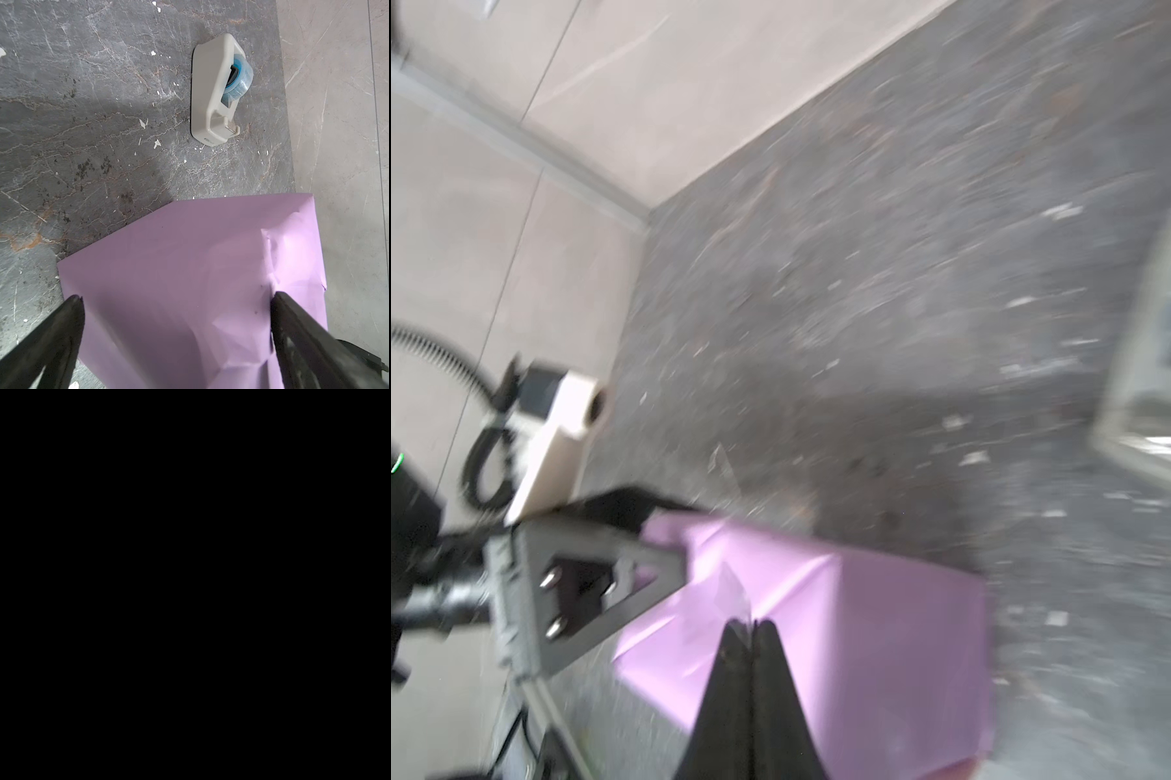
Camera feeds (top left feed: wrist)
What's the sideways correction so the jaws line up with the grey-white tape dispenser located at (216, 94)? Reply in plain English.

From here, 0.050 metres right.

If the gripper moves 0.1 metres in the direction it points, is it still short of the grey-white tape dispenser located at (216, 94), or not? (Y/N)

Y

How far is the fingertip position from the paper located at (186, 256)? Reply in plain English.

About 0.021 metres straight-line.

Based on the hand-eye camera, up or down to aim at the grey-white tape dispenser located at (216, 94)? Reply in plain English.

In the picture, up.

